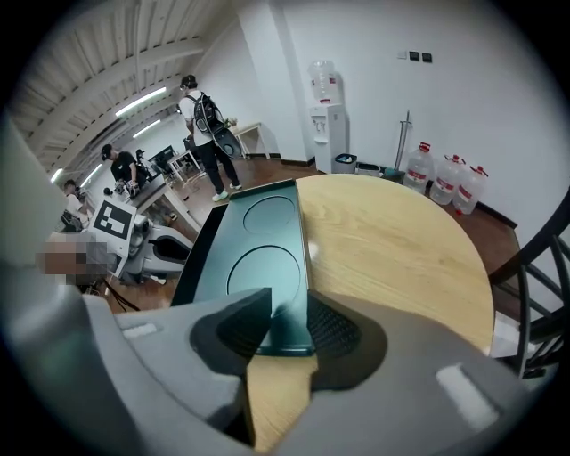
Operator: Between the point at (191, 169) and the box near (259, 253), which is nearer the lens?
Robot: box near (259, 253)
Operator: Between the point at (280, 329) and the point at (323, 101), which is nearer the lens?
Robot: point at (280, 329)
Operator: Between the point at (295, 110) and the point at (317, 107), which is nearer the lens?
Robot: point at (317, 107)
